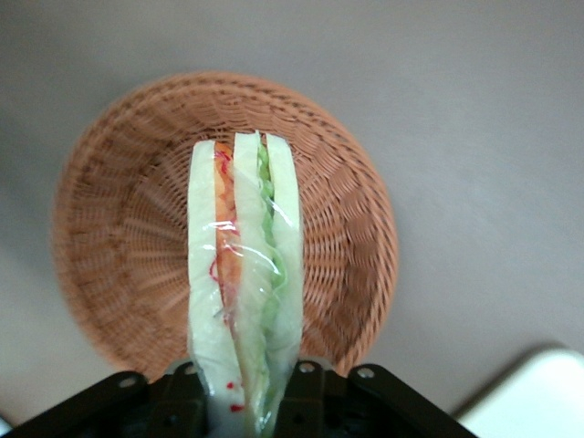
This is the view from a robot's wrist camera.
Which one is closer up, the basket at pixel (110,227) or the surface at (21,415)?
basket at pixel (110,227)

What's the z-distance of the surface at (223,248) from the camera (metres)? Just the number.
0.117

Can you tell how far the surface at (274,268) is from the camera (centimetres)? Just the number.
11.9

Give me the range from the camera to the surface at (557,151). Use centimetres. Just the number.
29.6

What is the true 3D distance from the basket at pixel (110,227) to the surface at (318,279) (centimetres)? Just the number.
20.1

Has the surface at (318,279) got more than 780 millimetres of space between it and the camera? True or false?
False

